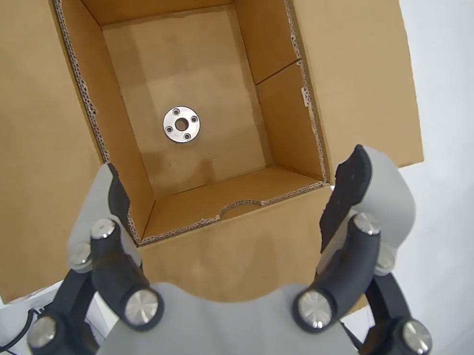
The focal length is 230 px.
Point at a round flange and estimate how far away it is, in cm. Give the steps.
Position in the image: (180, 123)
Edges: (163, 124), (199, 124)
Span in pixels = 199 - 163 = 36 px
Actual span ≈ 5.5 cm
Depth = focal length × actual span / span in pixels = 230 × 5.5 / 36 = 35.1 cm
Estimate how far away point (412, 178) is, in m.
1.353
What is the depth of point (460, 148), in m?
1.444
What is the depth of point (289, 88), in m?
0.294
